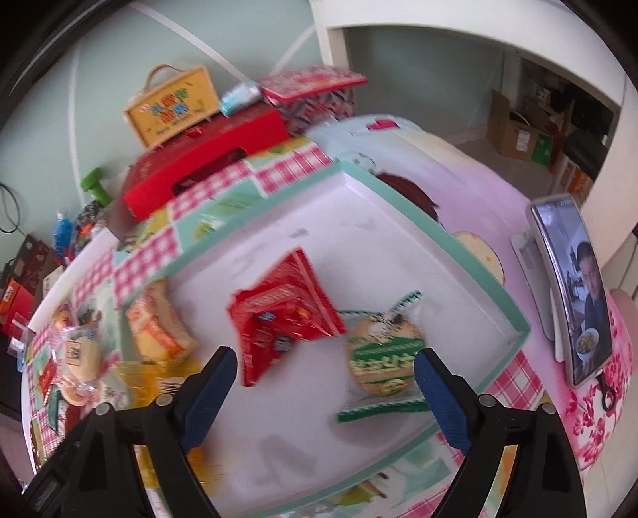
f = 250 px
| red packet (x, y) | column 283, row 318 |
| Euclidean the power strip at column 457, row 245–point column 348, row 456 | Power strip not found. |
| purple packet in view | No. |
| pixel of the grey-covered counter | Grey-covered counter not found. |
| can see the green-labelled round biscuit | Yes. |
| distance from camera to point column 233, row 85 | 457 mm. |
